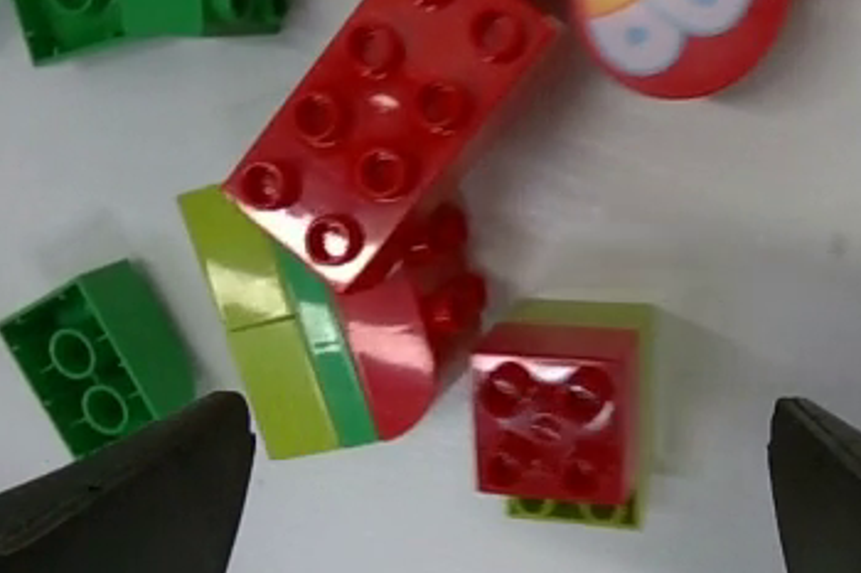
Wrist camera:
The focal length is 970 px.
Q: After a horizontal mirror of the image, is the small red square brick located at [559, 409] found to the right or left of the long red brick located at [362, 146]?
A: Left
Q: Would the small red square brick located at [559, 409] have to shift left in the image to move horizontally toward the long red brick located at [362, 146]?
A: Yes
